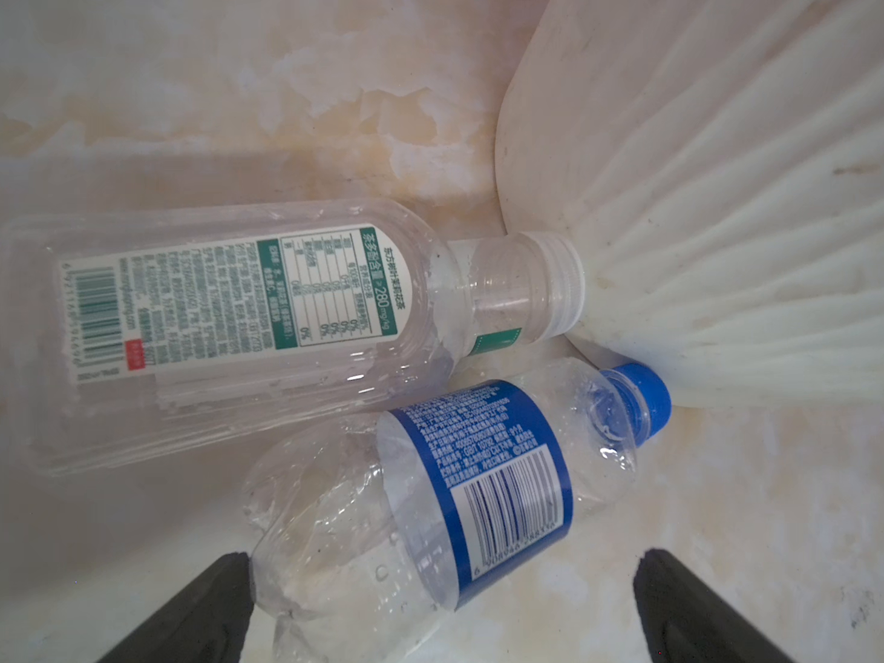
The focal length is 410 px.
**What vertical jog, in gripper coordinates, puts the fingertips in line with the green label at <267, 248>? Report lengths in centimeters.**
Up by 6.3 centimetres

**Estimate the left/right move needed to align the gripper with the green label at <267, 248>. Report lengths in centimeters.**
Left by 4.2 centimetres

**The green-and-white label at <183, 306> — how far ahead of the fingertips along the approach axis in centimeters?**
2.5 centimetres

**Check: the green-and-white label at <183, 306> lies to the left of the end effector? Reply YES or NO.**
YES

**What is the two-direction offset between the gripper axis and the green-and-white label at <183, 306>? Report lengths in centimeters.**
Left by 5.8 centimetres, up by 5.4 centimetres

